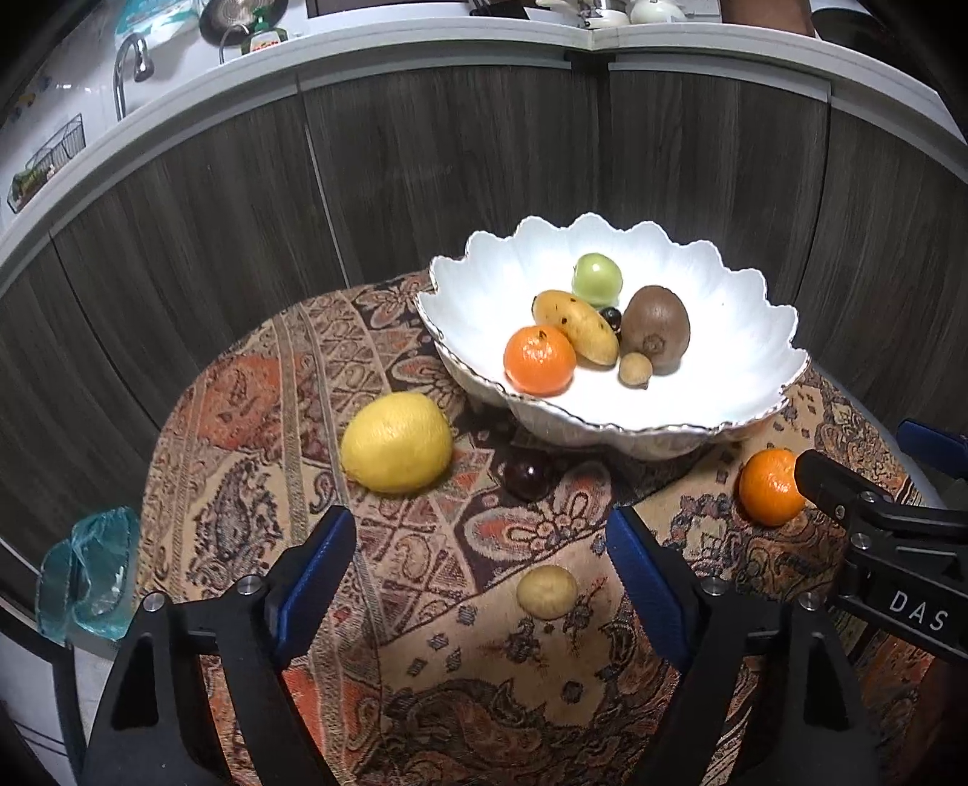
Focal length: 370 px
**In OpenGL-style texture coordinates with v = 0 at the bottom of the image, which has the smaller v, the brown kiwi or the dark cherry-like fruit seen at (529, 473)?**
The dark cherry-like fruit.

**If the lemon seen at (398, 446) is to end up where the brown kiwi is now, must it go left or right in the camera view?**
Right.

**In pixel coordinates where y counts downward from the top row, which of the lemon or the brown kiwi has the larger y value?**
The lemon.

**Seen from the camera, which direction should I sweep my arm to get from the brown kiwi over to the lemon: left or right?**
Left.

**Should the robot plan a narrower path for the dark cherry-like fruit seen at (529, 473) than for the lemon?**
Yes.

